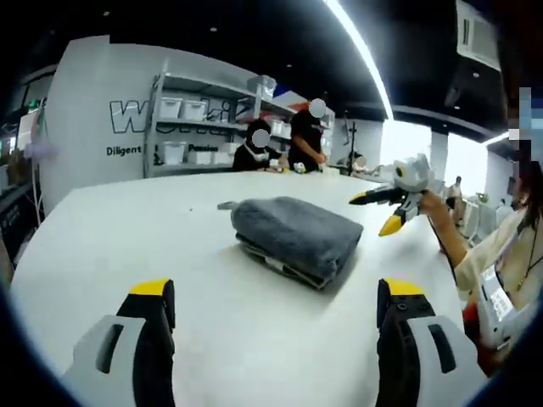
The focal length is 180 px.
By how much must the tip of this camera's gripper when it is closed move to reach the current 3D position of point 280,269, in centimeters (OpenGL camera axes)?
(1.0, -3.5, -10.0)

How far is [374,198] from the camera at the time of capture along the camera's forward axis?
1.219 feet

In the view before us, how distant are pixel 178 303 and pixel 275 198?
0.226 metres

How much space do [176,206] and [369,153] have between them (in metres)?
6.125

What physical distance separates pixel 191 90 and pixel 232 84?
865 millimetres

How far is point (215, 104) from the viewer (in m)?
2.495

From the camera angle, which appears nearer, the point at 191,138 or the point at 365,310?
the point at 365,310

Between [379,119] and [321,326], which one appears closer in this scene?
[321,326]

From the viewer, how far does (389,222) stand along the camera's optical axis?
10.32 inches

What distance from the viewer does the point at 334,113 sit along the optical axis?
16.469ft

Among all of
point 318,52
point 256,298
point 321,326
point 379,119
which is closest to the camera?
point 321,326

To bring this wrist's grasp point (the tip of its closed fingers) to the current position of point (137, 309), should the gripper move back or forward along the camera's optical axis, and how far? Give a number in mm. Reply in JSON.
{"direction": "back", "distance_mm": 63}

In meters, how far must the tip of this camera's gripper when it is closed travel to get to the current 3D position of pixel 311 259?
0.083

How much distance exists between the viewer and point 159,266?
0.654 ft

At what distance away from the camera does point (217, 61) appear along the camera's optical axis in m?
2.225

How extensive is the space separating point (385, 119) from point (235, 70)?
483.3cm

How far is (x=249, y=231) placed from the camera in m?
0.242

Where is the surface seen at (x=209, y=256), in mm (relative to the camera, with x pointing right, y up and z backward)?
(-98, -79, -249)

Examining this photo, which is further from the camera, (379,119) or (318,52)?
(379,119)

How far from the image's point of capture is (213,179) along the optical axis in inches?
34.65

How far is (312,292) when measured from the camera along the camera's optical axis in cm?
19.6

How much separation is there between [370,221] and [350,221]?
240 mm

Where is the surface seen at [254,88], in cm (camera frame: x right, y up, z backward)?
(-34.0, 188.6, -251.9)

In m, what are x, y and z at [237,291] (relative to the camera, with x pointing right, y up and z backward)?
(-0.043, -0.102, -0.188)

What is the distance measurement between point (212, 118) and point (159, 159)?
118.4 cm

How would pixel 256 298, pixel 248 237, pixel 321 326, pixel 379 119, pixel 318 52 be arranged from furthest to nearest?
pixel 379 119 > pixel 318 52 > pixel 248 237 > pixel 256 298 > pixel 321 326

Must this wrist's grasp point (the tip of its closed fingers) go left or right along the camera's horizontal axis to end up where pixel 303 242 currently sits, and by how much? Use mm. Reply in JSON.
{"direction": "right", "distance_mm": 36}
